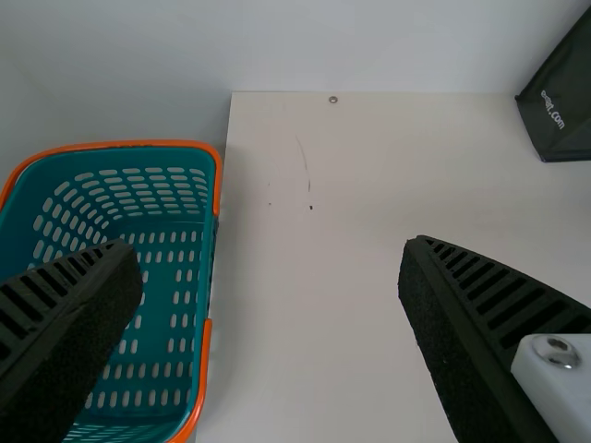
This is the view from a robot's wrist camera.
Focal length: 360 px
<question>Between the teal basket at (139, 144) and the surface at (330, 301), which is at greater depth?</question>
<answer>teal basket at (139, 144)</answer>
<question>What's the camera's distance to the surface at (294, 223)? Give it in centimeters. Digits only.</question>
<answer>51.2</answer>
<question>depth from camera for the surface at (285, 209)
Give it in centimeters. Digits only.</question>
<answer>52.3</answer>
